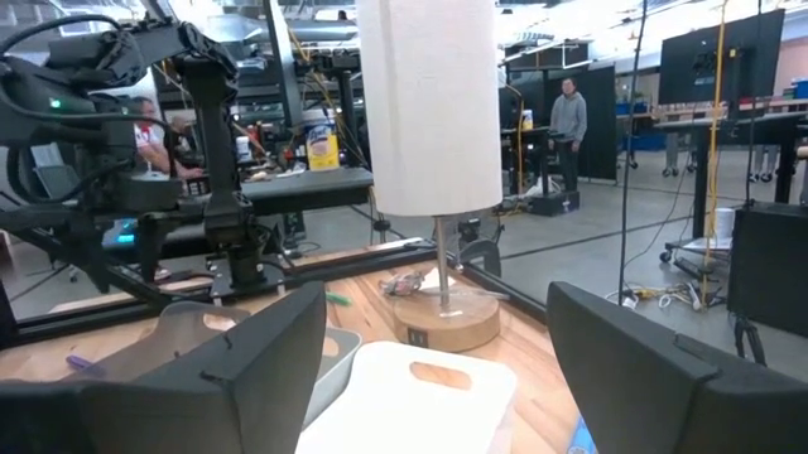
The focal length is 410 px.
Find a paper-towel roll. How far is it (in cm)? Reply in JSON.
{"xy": [427, 38], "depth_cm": 38.7}
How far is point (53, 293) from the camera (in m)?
3.525
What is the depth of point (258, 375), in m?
0.065
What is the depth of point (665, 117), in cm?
311.6
